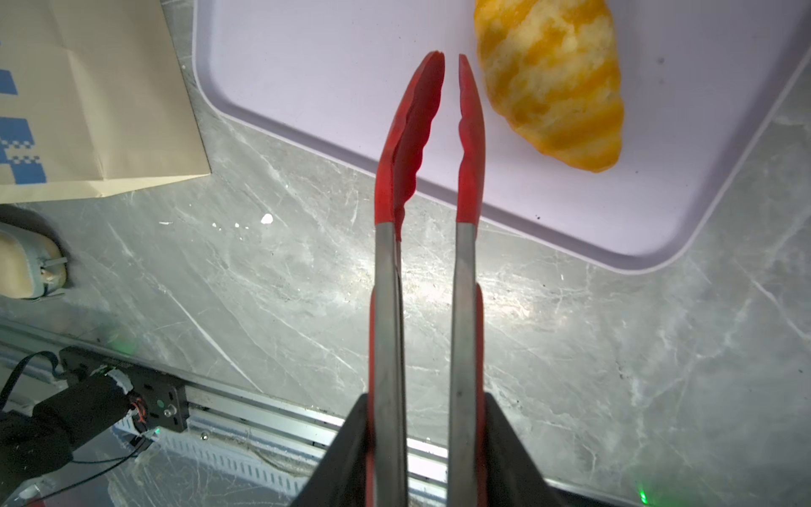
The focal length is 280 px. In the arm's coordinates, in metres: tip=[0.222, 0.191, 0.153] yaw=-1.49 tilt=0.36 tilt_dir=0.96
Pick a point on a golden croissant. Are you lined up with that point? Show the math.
Golden croissant: at (547, 43)
Where the gripper would land: (421, 407)
Offset right in the image ≈ 0.038 m
Offset up in the image ≈ 0.128 m
Image right, in the arm's axes = (cos(yaw), sin(yaw)) = (cos(-1.49), sin(-1.49)) = (0.081, -0.997)
Image up, in the arm's axes = (-sin(yaw), cos(yaw)) = (0.997, 0.081)
Move = offset right × image right + offset up × image up = 0.038 × (0.081, -0.997) + 0.128 × (0.997, 0.081) = (0.131, -0.028) m
New position = tip + move = (0.222, 0.191) + (0.131, -0.028) = (0.353, 0.163) m
Length of the move = √(0.131² + (-0.028)²) = 0.134 m
Lined up (within 0.02 m)? 0.134 ≥ 0.02, so no
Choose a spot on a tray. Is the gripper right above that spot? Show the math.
Tray: at (305, 67)
Where the gripper would land: (421, 407)
Offset right in the image ≈ -0.129 m
Offset up in the image ≈ 0.143 m
Image right, in the arm's axes = (cos(yaw), sin(yaw)) = (cos(-1.49), sin(-1.49)) = (0.081, -0.997)
Image up, in the arm's axes = (-sin(yaw), cos(yaw)) = (0.997, 0.081)
Move = offset right × image right + offset up × image up = -0.129 × (0.081, -0.997) + 0.143 × (0.997, 0.081) = (0.132, 0.140) m
New position = tip + move = (0.222, 0.191) + (0.132, 0.140) = (0.354, 0.331) m
Length of the move = √(0.132² + 0.140²) = 0.192 m
Lined up (within 0.02 m)? 0.192 ≥ 0.02, so no
